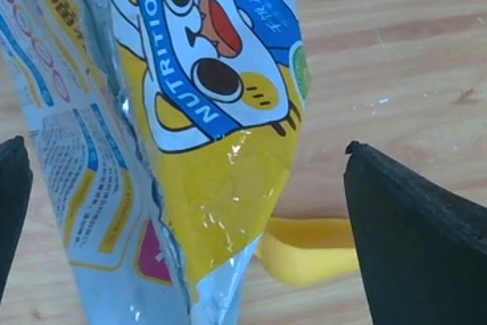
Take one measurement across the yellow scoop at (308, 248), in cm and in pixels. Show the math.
True span ~ 4.9 cm
Edges: (308, 219), (308, 284)
Span in pixels = 284 - 219 = 65 px
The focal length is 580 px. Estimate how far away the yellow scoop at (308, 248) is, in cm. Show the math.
Distance from the camera = focal length * true span / span in pixels = 580 * 4.9 / 65 = 43.7 cm
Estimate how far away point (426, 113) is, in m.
0.482
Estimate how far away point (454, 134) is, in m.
0.487
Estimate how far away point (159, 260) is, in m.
0.232
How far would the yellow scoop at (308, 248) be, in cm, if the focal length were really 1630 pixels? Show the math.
Distance from the camera = focal length * true span / span in pixels = 1630 * 4.9 / 65 = 122.9 cm
